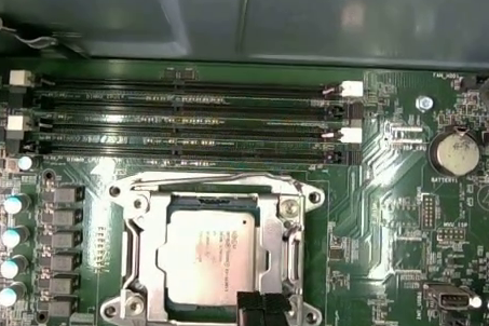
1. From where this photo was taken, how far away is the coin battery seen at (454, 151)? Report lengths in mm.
198
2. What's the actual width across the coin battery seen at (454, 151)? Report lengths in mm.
24
